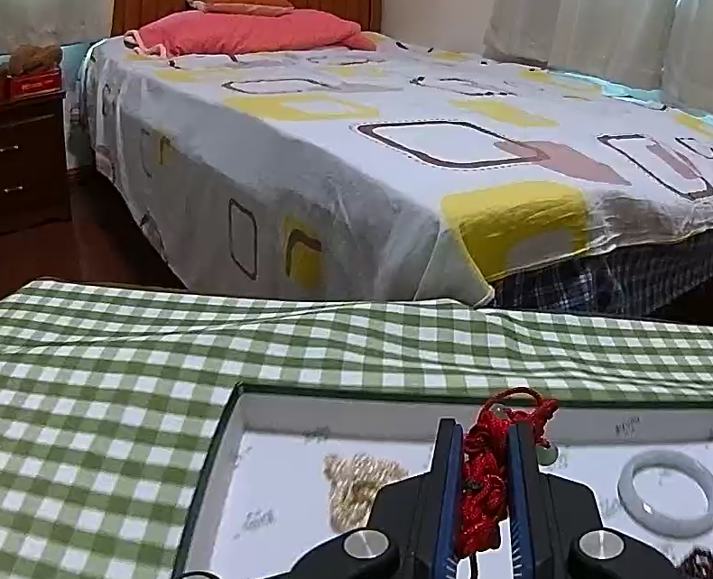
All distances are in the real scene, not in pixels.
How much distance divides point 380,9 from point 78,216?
179.2 cm

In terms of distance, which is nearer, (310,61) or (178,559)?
(178,559)

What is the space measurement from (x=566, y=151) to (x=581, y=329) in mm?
425

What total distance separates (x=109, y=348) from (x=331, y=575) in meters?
0.371

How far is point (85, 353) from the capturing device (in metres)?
0.389

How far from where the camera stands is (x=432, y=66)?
5.459 ft

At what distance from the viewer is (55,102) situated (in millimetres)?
1672

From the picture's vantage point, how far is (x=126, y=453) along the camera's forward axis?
31.5 cm

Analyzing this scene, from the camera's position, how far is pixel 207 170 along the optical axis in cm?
90.4

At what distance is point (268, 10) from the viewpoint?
76.73 inches

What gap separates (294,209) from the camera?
27.31 inches

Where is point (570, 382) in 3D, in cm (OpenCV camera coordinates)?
(15.1, 6.7, 37.2)

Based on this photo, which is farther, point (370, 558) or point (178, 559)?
point (178, 559)

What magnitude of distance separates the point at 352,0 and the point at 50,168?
164.8 cm

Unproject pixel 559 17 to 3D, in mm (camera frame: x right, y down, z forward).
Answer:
(672, -981, 1718)

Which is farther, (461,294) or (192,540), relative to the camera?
(461,294)

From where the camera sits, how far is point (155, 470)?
0.306 meters
